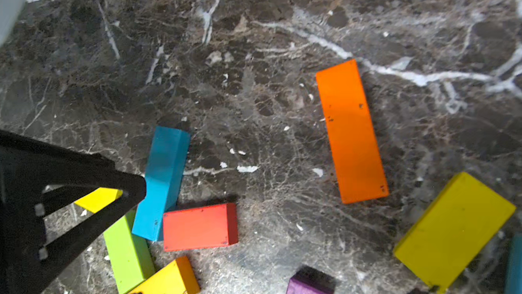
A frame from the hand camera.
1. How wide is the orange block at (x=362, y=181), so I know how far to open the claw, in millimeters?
29
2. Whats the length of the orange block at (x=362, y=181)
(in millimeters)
88
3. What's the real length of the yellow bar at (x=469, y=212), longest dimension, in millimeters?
60
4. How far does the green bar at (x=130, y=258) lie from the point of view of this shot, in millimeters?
224
